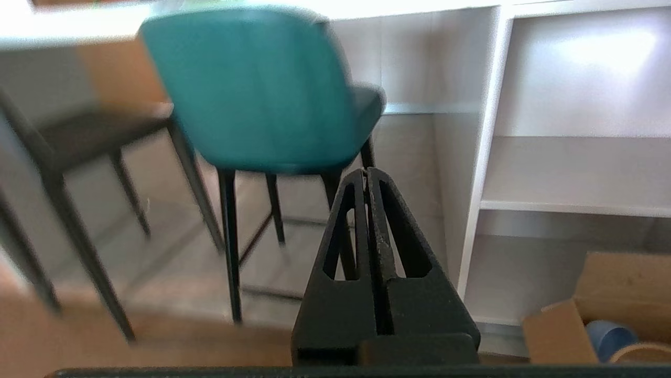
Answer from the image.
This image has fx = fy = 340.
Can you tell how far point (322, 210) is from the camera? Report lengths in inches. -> 58.8 in.
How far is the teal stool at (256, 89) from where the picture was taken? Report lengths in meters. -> 0.558 m.
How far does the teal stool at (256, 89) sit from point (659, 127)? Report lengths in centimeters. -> 93.4 cm.
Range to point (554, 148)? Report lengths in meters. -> 0.799 m.
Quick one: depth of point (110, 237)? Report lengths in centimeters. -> 145.5 cm.
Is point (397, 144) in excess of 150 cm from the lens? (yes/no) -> Yes.
